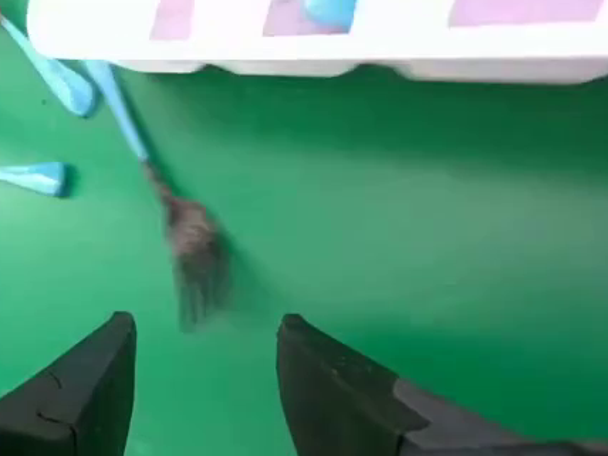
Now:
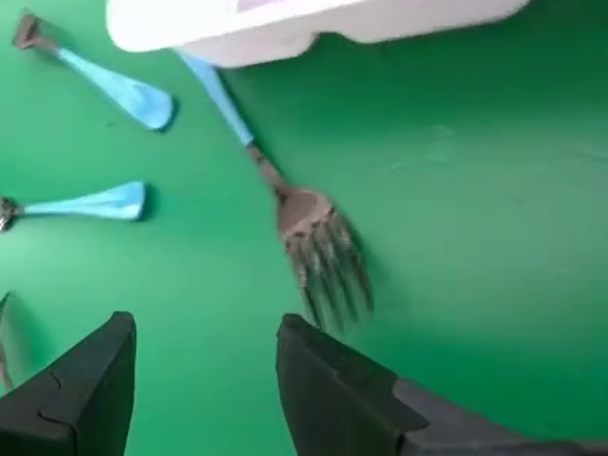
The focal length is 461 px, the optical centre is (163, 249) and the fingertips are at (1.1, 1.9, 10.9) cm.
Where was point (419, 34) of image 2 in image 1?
[282, 74]
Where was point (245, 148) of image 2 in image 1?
[141, 164]
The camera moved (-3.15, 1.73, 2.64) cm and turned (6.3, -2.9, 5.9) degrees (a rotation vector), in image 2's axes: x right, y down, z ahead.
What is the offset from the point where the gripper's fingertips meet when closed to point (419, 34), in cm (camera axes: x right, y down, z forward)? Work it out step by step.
Match in image 1: (282, 74)
Lens distortion: small
Corrected for the turn = (282, 74) rotated by (-6.3, 2.9, -5.9) degrees = (287, 116)
Parallax in x = 287 - 419 = -132 px
Pixels from centre = 287 - 163 = 124 px
Depth = (focal length * move right - pixels from centre * move ahead) / parallax = (461 * (-3.15) - 124 * 2.64) / (-132) = (-1452.15 - 327.36) / (-132) = -1779.51 / (-132) = 13.5 cm
Right of the camera = (x - centre x) * depth / focal length = (419 - 163) * 13.5 / 461 = 7.5 cm
Down from the camera = (y - centre y) * depth / focal length = (34 - 249) * 13.5 / 461 = -6.3 cm
Offset = (right, down, depth) - fingertips = (7.5, -6.3, 13.5) - (1.1, 1.9, 10.9) = (6.4, -8.2, 2.6) cm
Between the fingers? no
